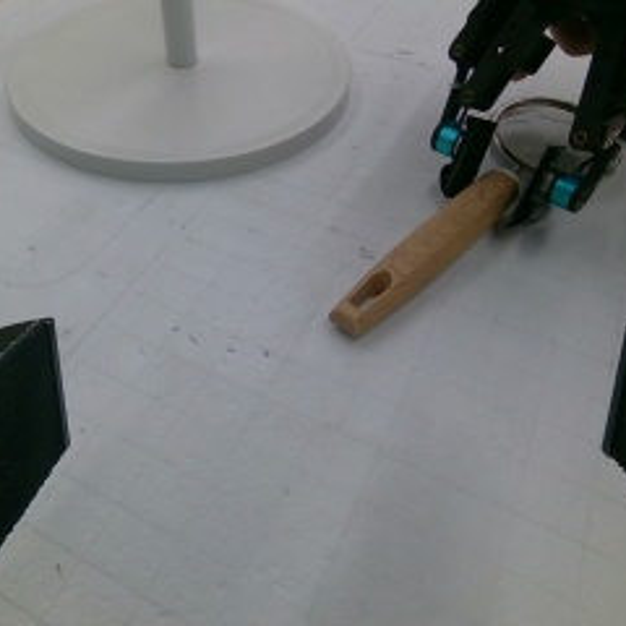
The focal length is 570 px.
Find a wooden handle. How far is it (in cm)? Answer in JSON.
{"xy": [468, 215], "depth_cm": 26.0}
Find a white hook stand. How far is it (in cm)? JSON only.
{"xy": [147, 105], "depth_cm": 32.4}
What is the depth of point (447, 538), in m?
0.186
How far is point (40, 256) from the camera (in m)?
0.262
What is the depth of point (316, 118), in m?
0.321
